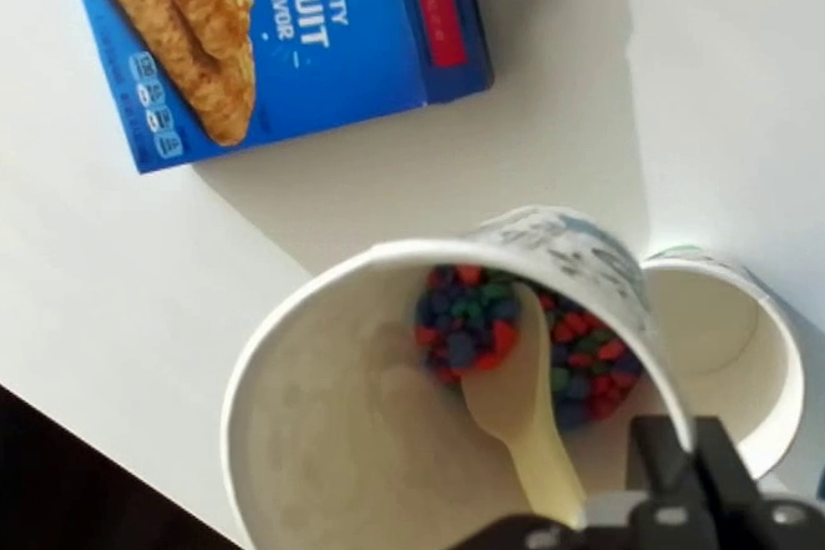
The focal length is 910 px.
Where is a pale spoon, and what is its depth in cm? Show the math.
Position in the image: (519, 413)
Opposite edges: (474, 421), (551, 404)
Apparent span = sqrt((551 - 474)^2 + (421 - 404)^2) = 79 px
Actual span: about 2.1 cm
Depth = focal length * actual span / apparent span = 910 * 2.1 / 79 = 24.2 cm
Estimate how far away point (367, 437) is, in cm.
21.2
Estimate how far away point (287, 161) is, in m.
0.440
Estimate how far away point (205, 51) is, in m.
0.388
